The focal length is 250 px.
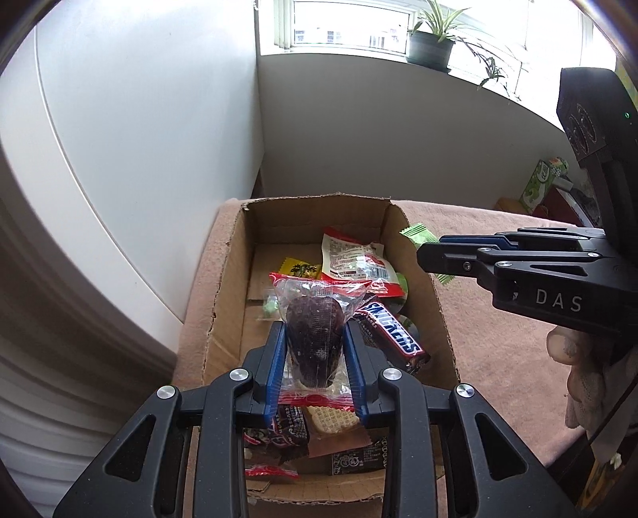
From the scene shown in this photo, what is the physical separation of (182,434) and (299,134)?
29.60 inches

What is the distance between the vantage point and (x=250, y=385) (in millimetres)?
75

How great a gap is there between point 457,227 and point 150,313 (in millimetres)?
391

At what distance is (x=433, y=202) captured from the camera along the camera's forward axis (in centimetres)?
86.4

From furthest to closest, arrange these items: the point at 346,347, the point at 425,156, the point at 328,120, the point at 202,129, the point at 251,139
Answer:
the point at 425,156 > the point at 328,120 > the point at 251,139 > the point at 202,129 > the point at 346,347

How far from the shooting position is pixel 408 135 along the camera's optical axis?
25.79 inches

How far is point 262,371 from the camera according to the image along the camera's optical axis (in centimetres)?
8.0

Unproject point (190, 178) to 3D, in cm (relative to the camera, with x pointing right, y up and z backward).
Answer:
(-14.8, 10.4, -25.3)

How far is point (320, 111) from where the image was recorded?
1.982 feet

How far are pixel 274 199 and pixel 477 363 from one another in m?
0.271

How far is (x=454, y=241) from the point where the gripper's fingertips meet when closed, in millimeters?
105

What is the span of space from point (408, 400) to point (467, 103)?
859 millimetres

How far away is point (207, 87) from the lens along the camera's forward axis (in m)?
0.252

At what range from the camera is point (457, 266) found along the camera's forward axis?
0.361 ft

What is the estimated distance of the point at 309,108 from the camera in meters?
0.595

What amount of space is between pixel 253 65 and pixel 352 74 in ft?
0.870

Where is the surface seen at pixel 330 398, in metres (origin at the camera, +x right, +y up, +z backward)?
(0.008, -0.068, -0.113)

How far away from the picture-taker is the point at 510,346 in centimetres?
20.3

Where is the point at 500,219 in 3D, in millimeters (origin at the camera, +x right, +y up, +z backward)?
(329, 81, -338)

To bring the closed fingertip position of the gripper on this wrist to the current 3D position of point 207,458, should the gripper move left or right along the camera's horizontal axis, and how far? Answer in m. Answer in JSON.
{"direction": "left", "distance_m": 0.026}

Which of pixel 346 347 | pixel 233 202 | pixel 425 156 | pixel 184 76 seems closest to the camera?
pixel 346 347

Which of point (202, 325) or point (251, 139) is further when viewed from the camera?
point (251, 139)

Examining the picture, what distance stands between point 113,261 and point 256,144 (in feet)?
1.827

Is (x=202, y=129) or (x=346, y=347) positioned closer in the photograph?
(x=346, y=347)

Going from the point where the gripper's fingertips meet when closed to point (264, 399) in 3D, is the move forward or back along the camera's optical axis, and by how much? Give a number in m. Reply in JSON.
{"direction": "back", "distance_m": 0.061}

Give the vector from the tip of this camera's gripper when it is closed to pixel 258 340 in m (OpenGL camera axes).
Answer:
(-0.051, -0.035, -0.083)

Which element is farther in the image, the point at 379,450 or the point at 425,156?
the point at 425,156
